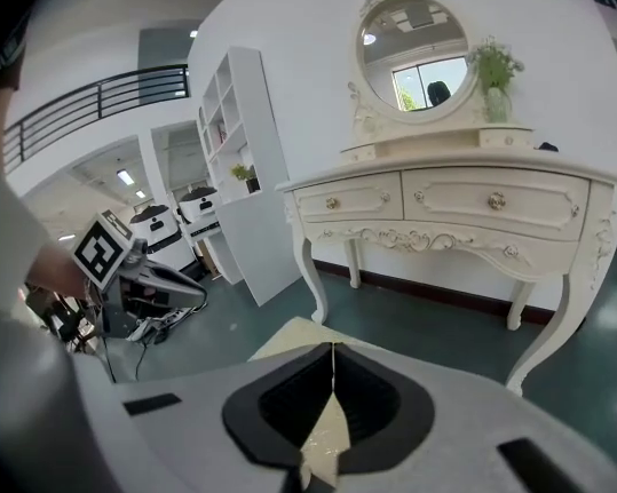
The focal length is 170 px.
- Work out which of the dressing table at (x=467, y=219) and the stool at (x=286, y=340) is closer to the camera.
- the dressing table
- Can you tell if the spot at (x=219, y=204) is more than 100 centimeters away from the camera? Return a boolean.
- true
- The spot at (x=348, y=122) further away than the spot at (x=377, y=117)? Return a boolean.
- true
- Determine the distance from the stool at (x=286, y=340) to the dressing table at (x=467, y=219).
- 49.2 centimeters
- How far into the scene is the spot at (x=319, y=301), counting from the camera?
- 85.6 centimeters
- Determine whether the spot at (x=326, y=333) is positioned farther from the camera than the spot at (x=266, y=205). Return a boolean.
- false
